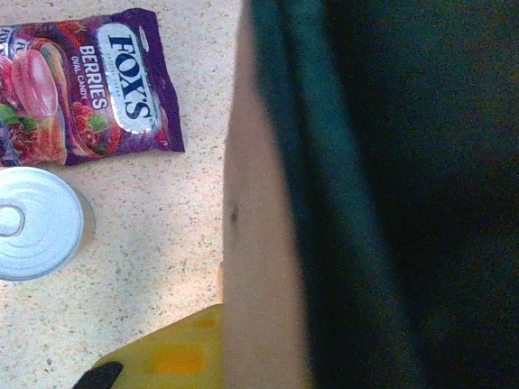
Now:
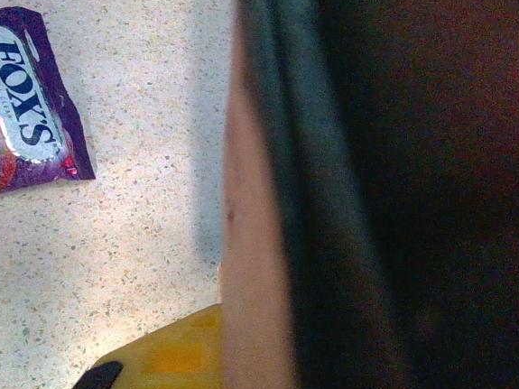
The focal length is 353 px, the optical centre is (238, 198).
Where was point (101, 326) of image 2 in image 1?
[176, 279]
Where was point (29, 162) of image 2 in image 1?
[130, 132]
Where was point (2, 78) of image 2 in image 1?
[116, 64]
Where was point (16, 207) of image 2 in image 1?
[121, 170]
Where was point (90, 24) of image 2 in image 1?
[195, 18]
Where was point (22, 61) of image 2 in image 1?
[133, 51]
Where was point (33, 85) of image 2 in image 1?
[140, 70]
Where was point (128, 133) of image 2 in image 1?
[218, 113]
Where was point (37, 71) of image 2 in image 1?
[145, 59]
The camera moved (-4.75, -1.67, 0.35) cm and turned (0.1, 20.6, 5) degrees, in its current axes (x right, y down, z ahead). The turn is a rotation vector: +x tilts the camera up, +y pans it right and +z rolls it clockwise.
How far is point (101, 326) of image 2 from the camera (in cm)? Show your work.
Match in image 1: (176, 279)
Lens distortion: small
With the camera's turn undone = (176, 279) rotated by (-0.1, -20.6, -5) degrees = (39, 303)
Shift in x = 39 - 101 = -62 px
Pixels from centre = 39 - 238 = -199 px
Depth = (focal length * move right - pixels from centre * move ahead) / shift = (353 * (-4.75) - (-199) * 0.35) / (-62) = (-1676.75 - (-69.65)) / (-62) = -1607.1 / (-62) = 25.9 cm
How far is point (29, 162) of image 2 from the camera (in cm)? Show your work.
Match in image 1: (130, 132)
Lens distortion: small
With the camera's turn undone = (130, 132) rotated by (-0.1, -20.6, -5) degrees = (-41, 137)
Shift in x = -41 - 29 = -70 px
Pixels from centre = -41 - 238 = -279 px
Depth = (focal length * move right - pixels from centre * move ahead) / shift = (353 * (-4.75) - (-279) * 0.35) / (-70) = (-1676.75 - (-97.65)) / (-70) = -1579.1 / (-70) = 22.6 cm
